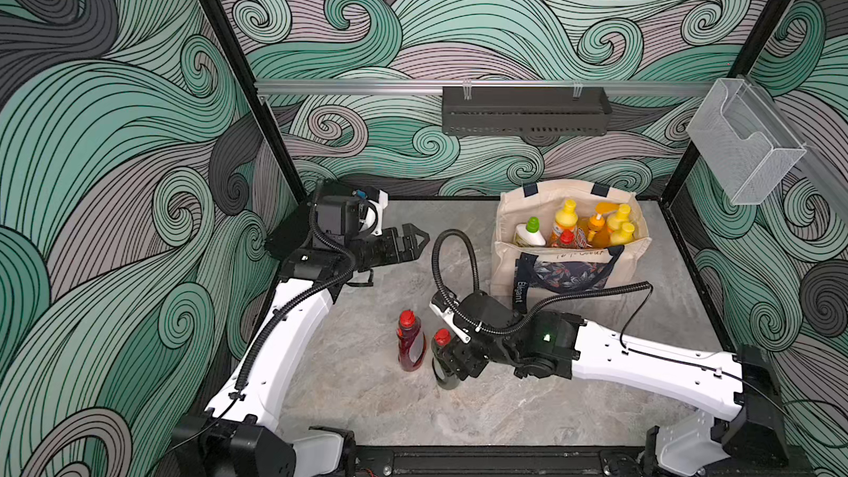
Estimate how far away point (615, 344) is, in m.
0.474
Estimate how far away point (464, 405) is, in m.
0.832
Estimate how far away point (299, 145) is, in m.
1.131
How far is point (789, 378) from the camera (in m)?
0.814
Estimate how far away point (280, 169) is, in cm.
114.8
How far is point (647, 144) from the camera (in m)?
1.133
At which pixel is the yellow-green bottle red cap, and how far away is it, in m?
(567, 240), 0.891 m
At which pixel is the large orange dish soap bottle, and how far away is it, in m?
(598, 232), 0.926 m
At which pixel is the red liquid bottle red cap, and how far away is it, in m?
(412, 346), 0.794 m
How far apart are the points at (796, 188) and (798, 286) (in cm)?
20.2
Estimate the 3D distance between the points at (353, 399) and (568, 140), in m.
0.884
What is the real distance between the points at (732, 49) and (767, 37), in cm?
6.7
